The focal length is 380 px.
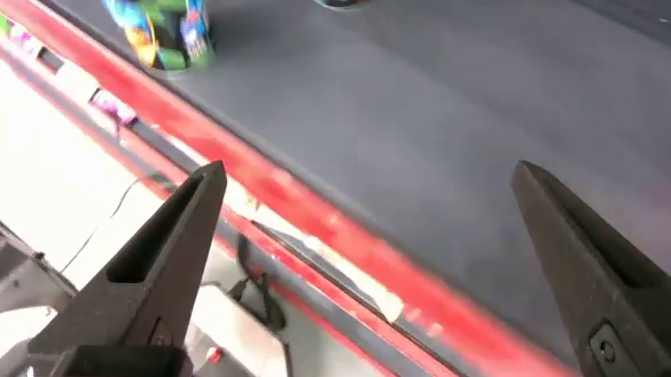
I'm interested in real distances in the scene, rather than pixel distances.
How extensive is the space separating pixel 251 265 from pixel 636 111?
97.8 centimetres

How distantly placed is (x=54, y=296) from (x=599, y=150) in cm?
52.8

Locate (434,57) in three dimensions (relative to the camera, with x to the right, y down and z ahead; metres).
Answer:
(0.085, -0.112, 0.321)

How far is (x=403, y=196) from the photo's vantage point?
0.264m

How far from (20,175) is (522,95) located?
1629mm

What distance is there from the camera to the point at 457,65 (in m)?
0.317

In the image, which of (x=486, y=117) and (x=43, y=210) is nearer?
(x=486, y=117)

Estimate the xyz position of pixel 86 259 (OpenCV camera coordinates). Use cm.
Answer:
(-80.5, 23.1, 121.8)

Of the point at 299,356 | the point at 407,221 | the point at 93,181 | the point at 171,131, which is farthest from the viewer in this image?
the point at 93,181

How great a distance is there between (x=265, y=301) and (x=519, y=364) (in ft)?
3.148

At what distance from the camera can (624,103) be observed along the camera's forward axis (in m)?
0.303

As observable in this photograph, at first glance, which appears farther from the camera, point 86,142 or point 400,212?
point 86,142

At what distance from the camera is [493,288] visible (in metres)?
0.238

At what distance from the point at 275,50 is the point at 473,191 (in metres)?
0.200

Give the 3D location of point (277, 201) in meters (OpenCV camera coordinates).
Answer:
(-0.043, 0.010, 0.278)

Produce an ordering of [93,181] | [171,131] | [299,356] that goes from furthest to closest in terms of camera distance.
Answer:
[93,181]
[299,356]
[171,131]

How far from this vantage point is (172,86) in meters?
0.306

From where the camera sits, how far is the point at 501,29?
337 mm

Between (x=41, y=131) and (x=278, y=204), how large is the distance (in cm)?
154.8

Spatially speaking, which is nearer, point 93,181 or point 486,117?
point 486,117

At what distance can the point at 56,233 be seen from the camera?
4.112 ft

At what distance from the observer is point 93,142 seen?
1375mm

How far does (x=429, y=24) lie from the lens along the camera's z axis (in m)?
0.338
